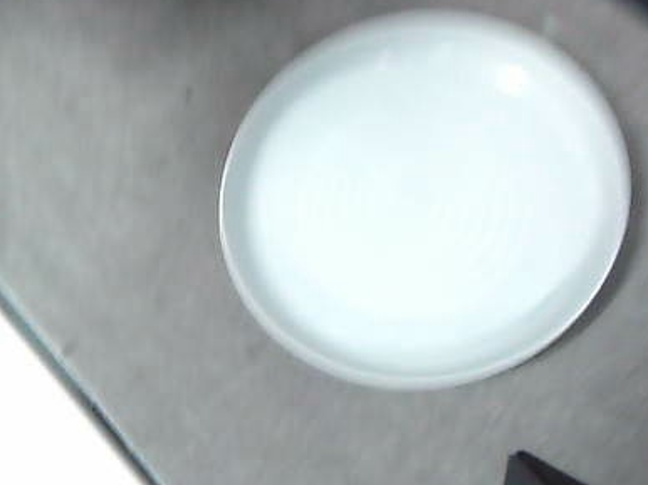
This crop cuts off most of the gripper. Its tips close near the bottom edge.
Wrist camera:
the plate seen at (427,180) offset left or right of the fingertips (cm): right 10
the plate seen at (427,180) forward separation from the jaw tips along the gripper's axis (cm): 26
